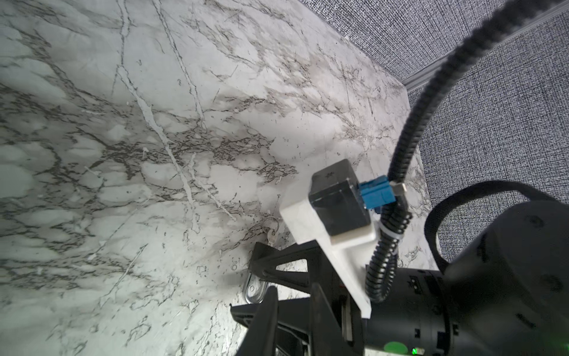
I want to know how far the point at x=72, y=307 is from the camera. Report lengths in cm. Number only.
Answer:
13.7
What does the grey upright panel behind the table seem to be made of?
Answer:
It seems to be covered in woven fabric.
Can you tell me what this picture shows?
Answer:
A black robotic gripper reaches over a white and grey veined surface, with a small silvery looped object at its fingertips and grey panels in the background.
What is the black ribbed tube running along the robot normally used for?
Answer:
It is normally used to protect and bundle cables.
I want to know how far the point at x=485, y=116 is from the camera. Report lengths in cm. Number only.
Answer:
59.4
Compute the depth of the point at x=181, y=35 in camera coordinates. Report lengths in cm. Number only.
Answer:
22.2
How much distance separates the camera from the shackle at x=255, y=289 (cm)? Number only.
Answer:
22.1
